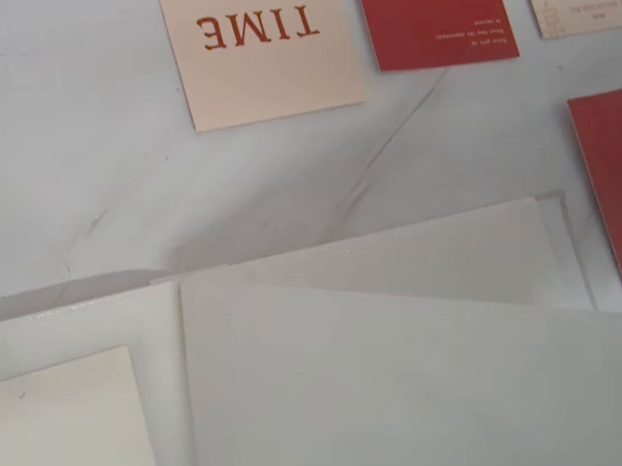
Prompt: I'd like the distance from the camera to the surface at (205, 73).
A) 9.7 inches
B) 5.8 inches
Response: A)

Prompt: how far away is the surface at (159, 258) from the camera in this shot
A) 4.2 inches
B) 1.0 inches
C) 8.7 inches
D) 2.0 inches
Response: C)

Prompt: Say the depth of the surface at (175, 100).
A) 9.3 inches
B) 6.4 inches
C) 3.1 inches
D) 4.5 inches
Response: A)

